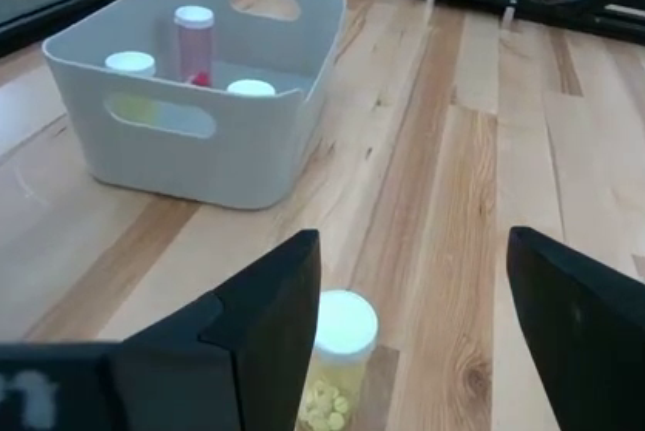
If something moved straight from the lens to each object at the same pace, which trip, to the pink bottle at (x=193, y=17) or the pill bottle at (x=347, y=319), would be quicker?
(A) the pill bottle (B) the pink bottle
A
In a camera frame with z pointing forward, is the z-offset from the pill bottle at (x=347, y=319) to the pink bottle at (x=193, y=17) negative or positive?
(A) negative (B) positive
B
Tap the pink bottle at (x=193, y=17) on its left side, camera view. Does the pink bottle at (x=193, y=17) end up closer or farther, relative to the pill bottle at (x=347, y=319)?
(A) farther (B) closer
B
After turning the printed photo 360 degrees, which side of the pink bottle at (x=193, y=17) is the pill bottle at (x=347, y=319) on, right or left?
(A) left (B) right
B
